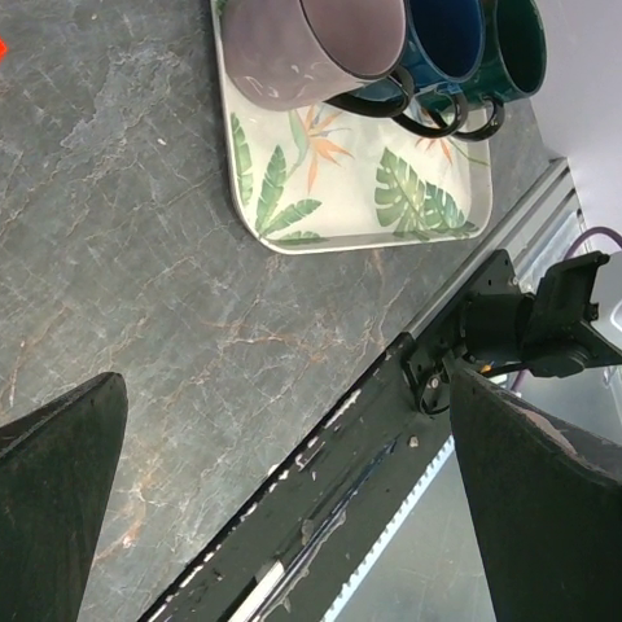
Question: In which direction, leftward or rightward from the camera, would a sideways sweep of the green mug near (507, 78) bring it into contact with the handle near (388, 109)?
Answer: leftward

Question: When passing the handle near (388, 109) over to the green mug near (507, 78), does the object travel leftward in the photo?
Answer: no

